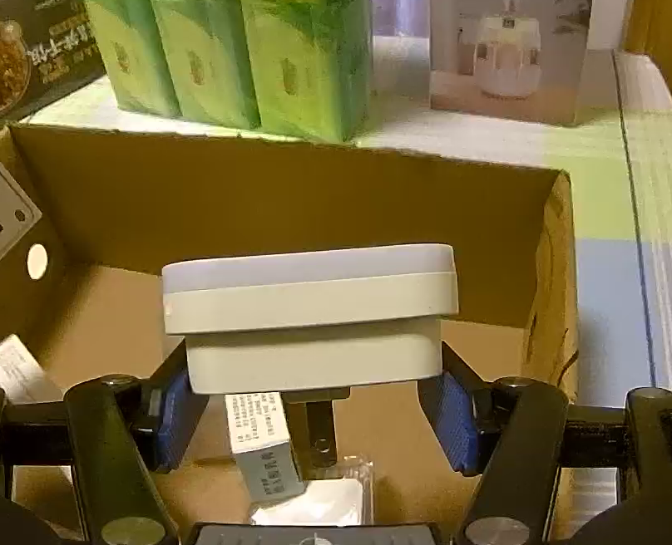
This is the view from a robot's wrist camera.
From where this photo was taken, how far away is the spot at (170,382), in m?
~0.105 meters

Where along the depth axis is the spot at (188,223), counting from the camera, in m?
~0.365 meters

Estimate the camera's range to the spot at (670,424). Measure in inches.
~3.3 inches

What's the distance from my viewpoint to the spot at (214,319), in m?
~0.112 meters

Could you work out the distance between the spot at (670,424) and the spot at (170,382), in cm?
~8.4 centimeters

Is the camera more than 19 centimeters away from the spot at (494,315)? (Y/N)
Y

